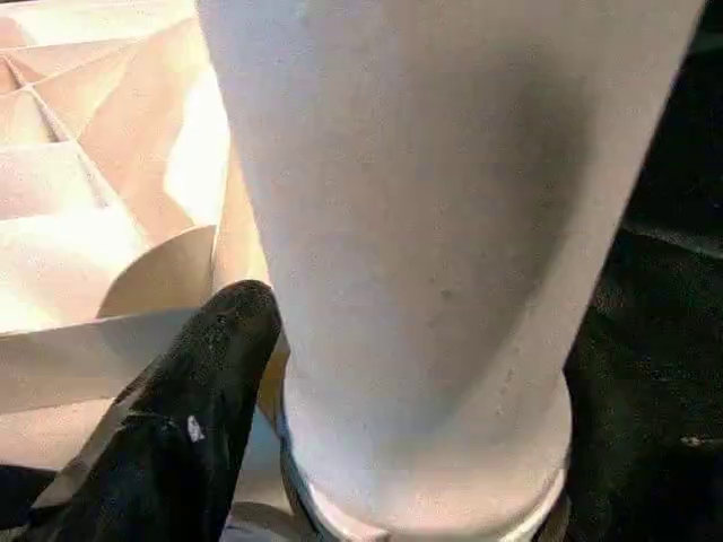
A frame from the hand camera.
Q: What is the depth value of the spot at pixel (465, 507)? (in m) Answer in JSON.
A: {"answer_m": 0.071}
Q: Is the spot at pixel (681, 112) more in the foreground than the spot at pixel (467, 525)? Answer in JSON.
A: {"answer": false}
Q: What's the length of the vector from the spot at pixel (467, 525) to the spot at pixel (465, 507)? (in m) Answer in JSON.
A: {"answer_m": 0.004}
